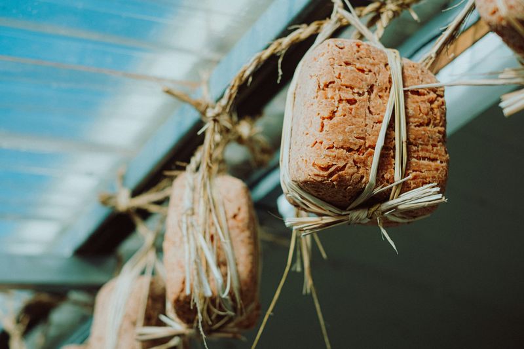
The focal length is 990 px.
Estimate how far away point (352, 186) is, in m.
0.964
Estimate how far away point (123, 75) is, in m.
1.428
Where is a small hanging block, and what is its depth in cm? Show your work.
Position in the image: (357, 125)
Endpoints: (303, 66), (435, 206)
Apparent size = √((435 − 303)² + (206 − 66)²) = 192 px
True size ≈ 19.0 cm
Depth = focal length × true size / apparent size = 990 × 19.0 / 192 = 98.0 cm
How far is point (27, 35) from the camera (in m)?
1.351
